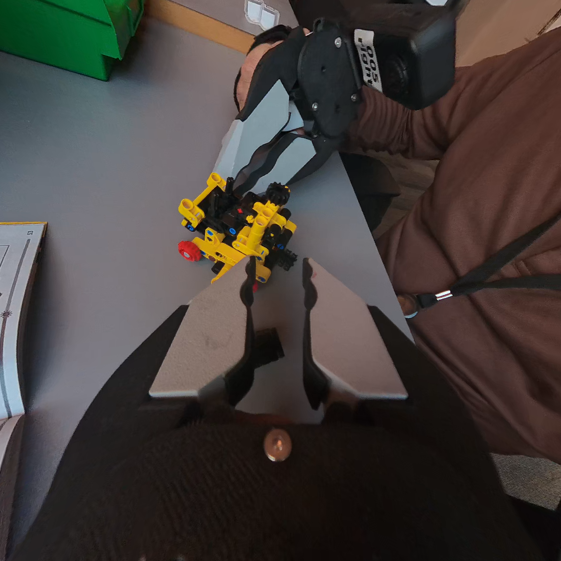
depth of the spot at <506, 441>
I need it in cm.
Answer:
Depth: 25.2 centimeters.
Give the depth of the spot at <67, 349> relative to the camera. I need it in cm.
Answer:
The camera is 13.1 centimeters from the spot at <67, 349>.
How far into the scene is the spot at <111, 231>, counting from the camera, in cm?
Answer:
Estimated at 17.2 centimeters.
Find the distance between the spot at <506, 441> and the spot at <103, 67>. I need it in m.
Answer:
They're about 0.569 meters apart.
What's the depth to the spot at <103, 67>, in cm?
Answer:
Close to 23.5 centimeters.
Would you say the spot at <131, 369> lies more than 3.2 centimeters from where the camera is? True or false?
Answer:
true
